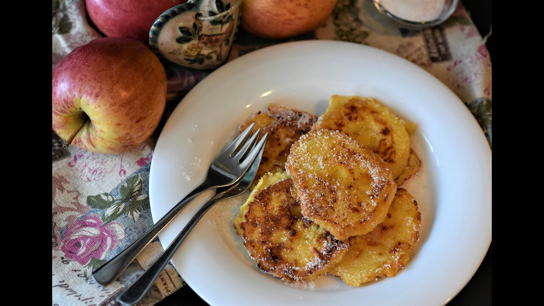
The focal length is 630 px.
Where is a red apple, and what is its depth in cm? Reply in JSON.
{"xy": [108, 94], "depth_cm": 42.9}
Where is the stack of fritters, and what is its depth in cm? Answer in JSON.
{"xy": [332, 193], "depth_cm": 42.1}
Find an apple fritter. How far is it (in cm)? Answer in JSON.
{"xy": [339, 183], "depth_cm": 42.5}
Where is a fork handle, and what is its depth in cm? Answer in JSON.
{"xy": [141, 242], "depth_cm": 41.9}
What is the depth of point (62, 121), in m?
0.445
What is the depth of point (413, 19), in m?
0.534
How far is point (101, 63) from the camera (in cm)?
43.6
